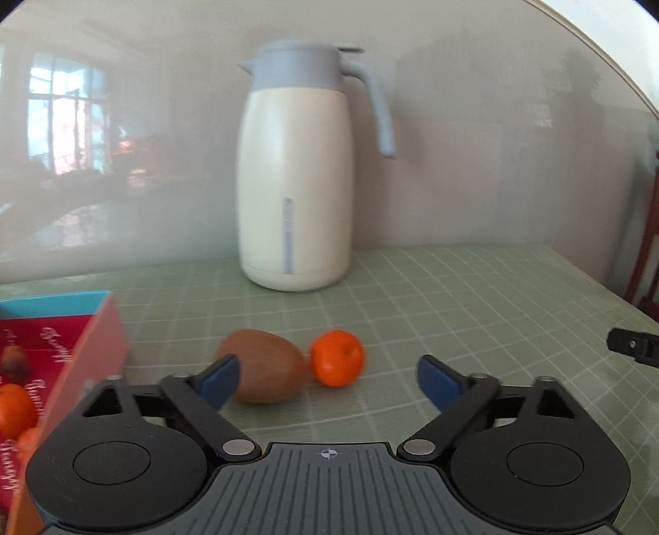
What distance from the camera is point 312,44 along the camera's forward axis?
22.8cm

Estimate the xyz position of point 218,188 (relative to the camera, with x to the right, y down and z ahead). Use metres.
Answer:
(-0.150, -0.129, 0.383)

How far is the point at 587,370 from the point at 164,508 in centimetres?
32.2

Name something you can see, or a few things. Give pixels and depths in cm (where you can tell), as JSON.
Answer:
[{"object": "brown kiwi", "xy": [268, 377], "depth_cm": 17.3}, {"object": "red box", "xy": [89, 354], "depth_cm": 14.8}, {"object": "brown fruit", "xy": [15, 362]}, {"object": "green checked tablecloth", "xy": [453, 313], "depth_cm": 29.6}, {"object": "grey lid", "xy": [296, 67], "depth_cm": 23.6}, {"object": "small tangerine", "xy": [337, 357], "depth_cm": 19.4}]

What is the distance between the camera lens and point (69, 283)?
31.8 centimetres

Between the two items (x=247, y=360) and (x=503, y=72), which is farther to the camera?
(x=503, y=72)

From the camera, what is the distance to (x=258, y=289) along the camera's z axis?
0.330 metres

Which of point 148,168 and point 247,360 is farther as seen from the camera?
point 148,168

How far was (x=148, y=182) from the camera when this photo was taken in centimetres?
35.4

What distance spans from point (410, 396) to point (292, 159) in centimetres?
22.5

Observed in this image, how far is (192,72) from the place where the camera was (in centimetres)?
30.3

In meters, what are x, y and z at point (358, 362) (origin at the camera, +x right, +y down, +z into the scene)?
(0.019, 0.051, 0.198)

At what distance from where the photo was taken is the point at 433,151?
418 mm

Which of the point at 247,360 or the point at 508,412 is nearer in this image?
the point at 508,412

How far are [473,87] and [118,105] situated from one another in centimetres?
53.2

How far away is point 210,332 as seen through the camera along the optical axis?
0.258 metres

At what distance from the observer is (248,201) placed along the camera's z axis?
0.961 feet

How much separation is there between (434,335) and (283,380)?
0.152m
